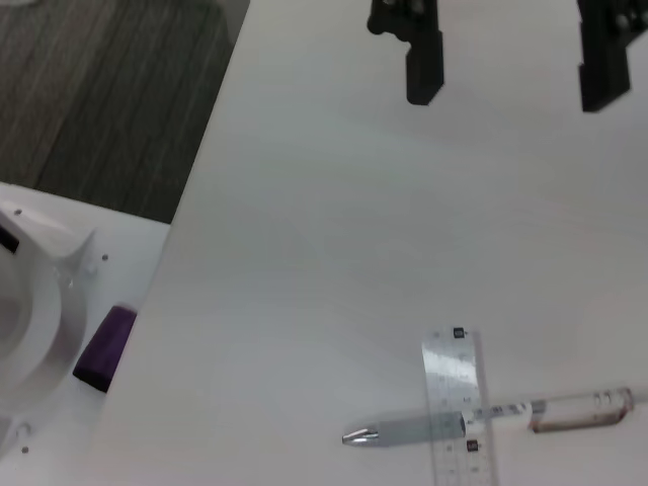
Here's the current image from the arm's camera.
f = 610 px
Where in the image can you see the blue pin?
Can't see any blue pin.
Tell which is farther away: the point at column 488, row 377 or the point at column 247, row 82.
point at column 247, row 82
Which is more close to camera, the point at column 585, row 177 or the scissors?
Scissors not found.
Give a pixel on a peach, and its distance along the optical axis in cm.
Not visible.
